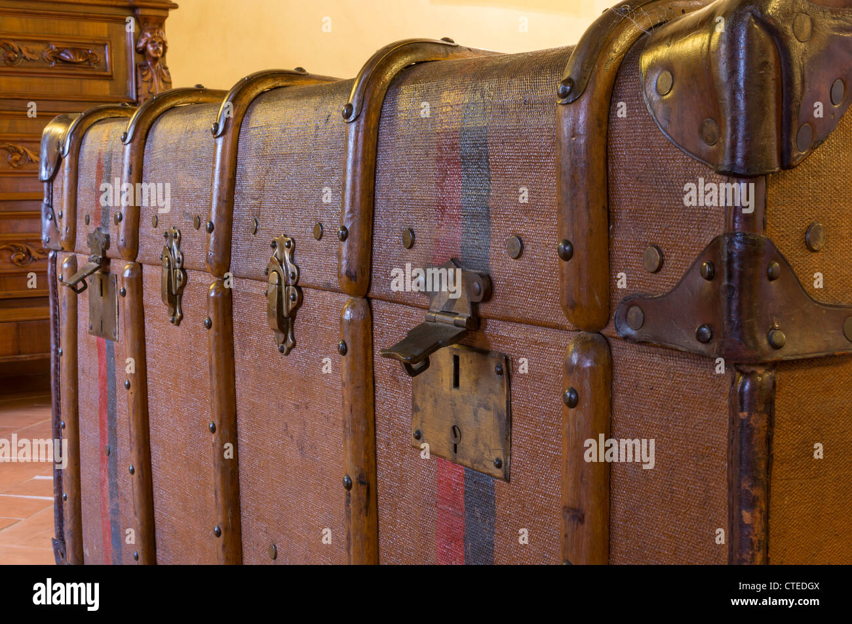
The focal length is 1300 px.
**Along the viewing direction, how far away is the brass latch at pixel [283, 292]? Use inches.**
41.2 inches

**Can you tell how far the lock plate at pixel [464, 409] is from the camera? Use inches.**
35.5 inches

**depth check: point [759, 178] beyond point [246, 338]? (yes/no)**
no

